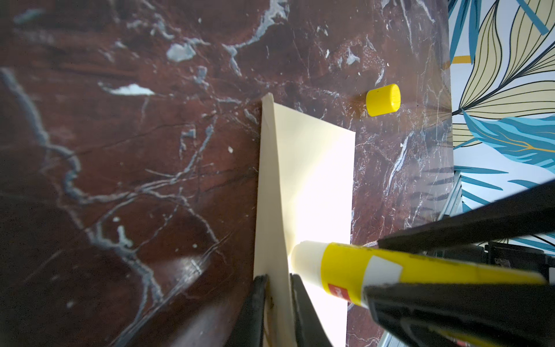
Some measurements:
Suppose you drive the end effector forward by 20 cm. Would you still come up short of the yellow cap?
no
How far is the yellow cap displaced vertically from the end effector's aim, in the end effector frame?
up: 6.3 cm
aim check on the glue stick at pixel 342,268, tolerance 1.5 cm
no
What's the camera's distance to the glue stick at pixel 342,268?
around 9.1 cm
